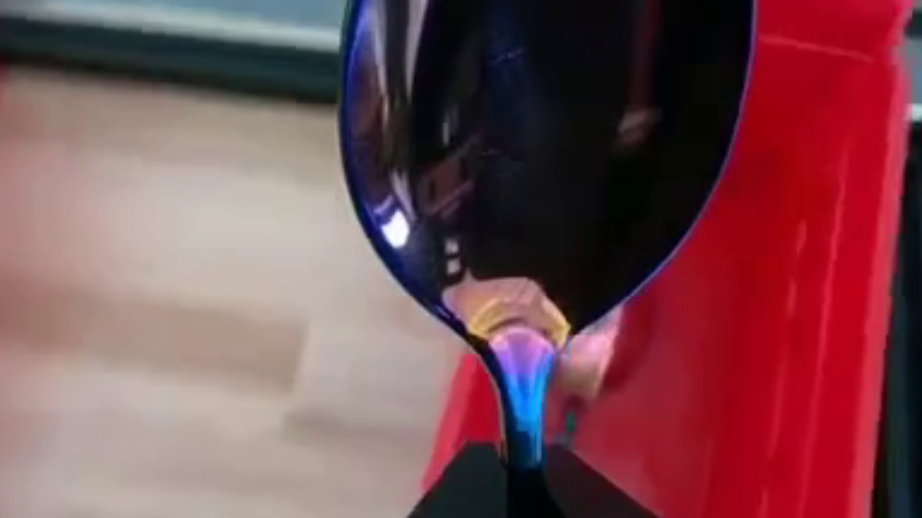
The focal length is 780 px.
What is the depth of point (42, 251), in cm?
32.7
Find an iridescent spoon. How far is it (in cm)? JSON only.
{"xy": [550, 27], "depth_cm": 10.2}
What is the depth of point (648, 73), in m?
0.105
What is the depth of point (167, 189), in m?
0.335
